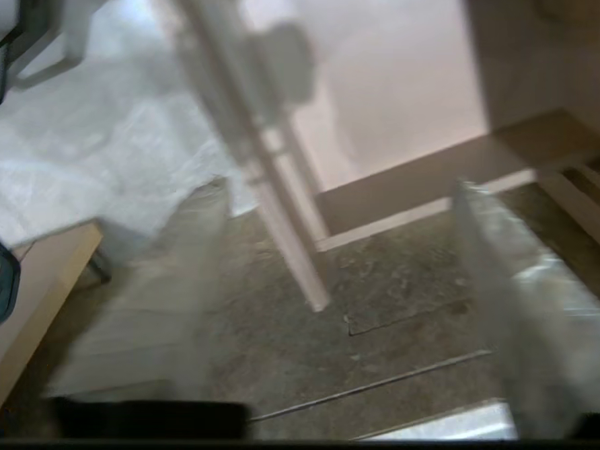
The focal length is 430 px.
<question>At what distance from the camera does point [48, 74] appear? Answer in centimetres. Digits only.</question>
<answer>81.1</answer>
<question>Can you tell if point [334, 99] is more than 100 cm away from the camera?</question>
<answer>Nope.</answer>
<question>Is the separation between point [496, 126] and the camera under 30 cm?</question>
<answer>Nope.</answer>
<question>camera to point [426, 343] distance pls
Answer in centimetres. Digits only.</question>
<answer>54.0</answer>
